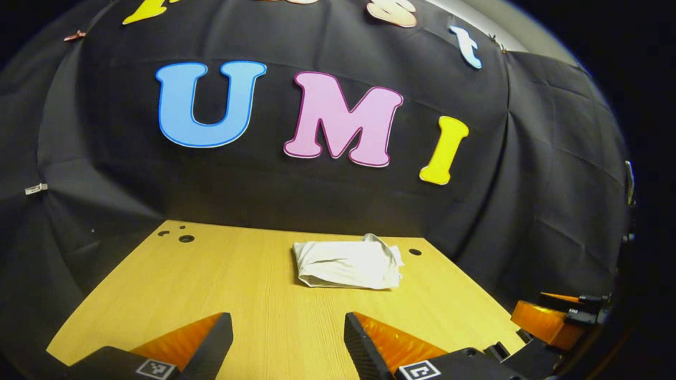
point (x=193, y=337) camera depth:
8 cm
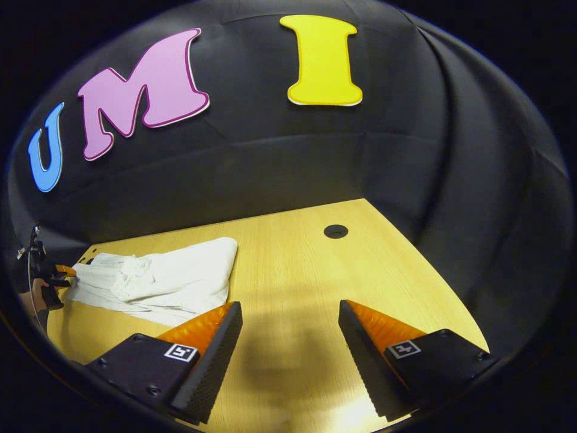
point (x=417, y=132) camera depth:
39 cm
